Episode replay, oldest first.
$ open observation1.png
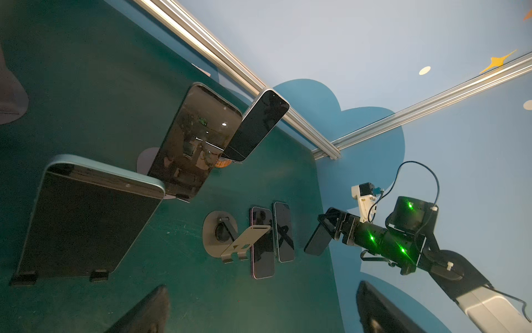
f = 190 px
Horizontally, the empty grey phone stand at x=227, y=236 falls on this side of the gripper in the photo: left
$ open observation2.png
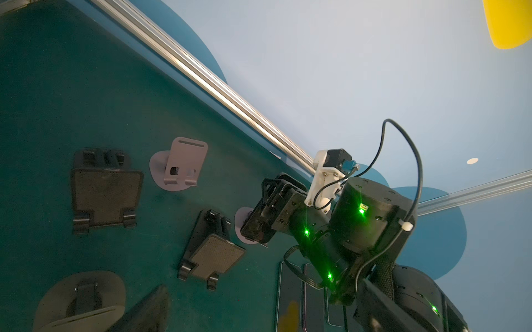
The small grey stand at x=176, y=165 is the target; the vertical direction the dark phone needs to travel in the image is up.
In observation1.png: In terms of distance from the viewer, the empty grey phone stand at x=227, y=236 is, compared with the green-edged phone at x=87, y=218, farther.
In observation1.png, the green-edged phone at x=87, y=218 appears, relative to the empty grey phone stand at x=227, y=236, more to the left.
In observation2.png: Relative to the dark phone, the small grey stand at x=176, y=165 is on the left in the image.
